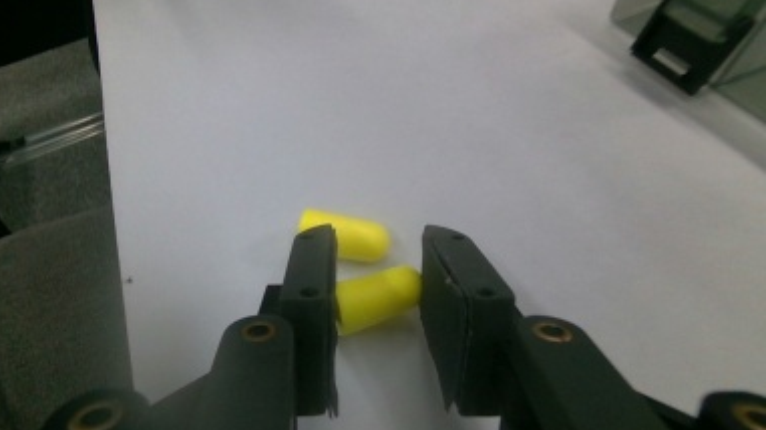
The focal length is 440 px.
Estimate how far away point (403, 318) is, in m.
0.108
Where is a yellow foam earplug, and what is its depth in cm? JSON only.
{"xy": [362, 234], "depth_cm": 11.8}
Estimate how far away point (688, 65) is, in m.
0.138
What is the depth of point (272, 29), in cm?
19.2
